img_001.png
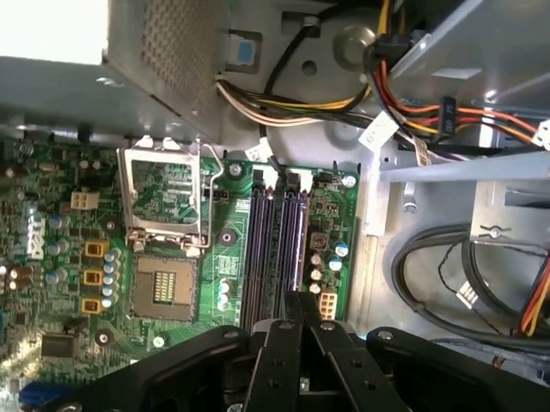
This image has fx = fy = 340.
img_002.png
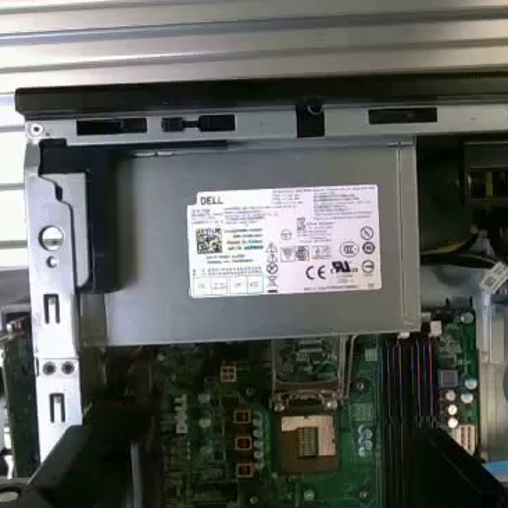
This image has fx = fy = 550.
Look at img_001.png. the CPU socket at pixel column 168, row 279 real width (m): 0.041
